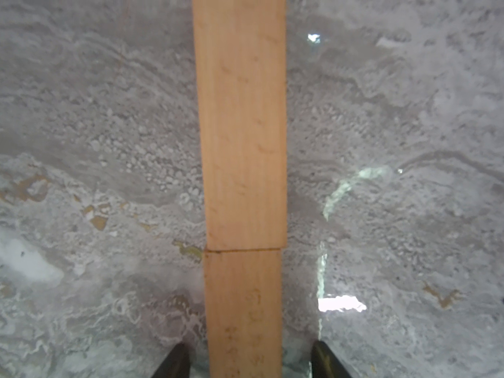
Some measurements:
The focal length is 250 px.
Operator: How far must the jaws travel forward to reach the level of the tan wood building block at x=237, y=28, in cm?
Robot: Approx. 1.5 centimeters.
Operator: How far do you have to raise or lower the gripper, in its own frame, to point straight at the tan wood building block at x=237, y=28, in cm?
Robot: Up 10.0 centimeters.
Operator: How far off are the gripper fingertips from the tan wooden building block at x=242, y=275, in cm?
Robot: Approx. 3.8 centimeters.
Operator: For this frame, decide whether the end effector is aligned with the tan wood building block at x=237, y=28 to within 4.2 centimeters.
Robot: No.
